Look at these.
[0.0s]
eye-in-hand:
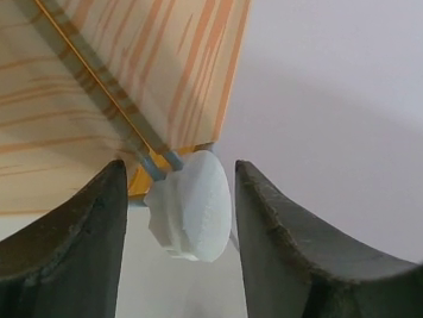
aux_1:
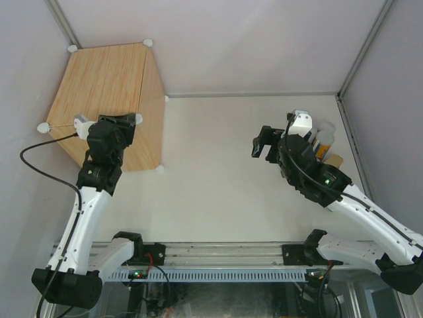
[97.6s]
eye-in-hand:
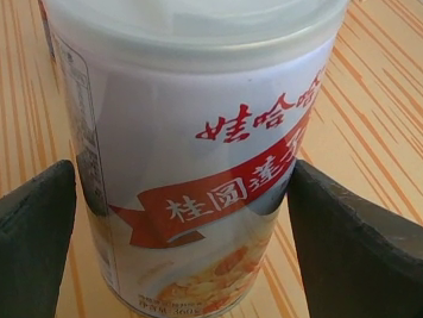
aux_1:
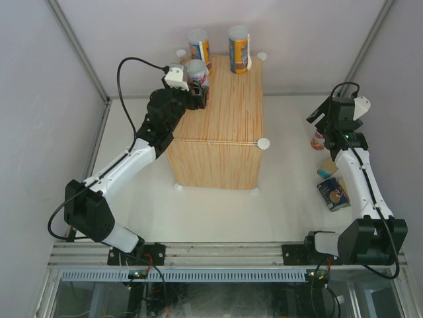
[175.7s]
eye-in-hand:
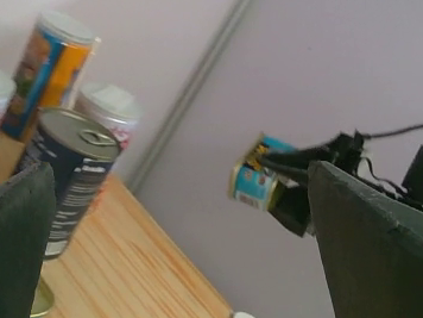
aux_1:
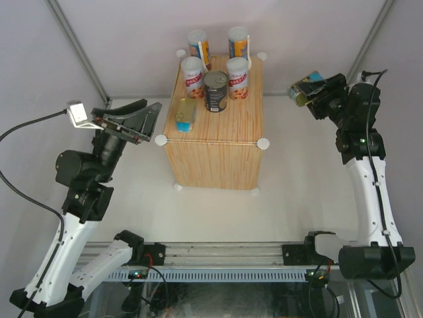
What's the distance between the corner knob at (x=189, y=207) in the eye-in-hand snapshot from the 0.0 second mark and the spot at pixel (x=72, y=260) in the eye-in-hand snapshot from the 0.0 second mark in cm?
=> 7.1 cm
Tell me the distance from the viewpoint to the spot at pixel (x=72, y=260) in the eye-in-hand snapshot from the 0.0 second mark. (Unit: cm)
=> 7.8 cm
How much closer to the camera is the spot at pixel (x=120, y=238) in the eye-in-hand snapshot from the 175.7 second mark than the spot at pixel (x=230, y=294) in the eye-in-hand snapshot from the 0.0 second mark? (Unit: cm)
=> 49.1 cm
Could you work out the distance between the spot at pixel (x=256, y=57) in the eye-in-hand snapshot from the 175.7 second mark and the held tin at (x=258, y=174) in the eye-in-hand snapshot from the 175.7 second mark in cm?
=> 50.6 cm
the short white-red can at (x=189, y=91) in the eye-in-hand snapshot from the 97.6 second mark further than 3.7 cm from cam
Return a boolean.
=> True
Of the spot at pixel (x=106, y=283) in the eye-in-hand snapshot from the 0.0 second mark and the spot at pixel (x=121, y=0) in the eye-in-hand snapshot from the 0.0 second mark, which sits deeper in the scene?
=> The spot at pixel (x=121, y=0) in the eye-in-hand snapshot from the 0.0 second mark
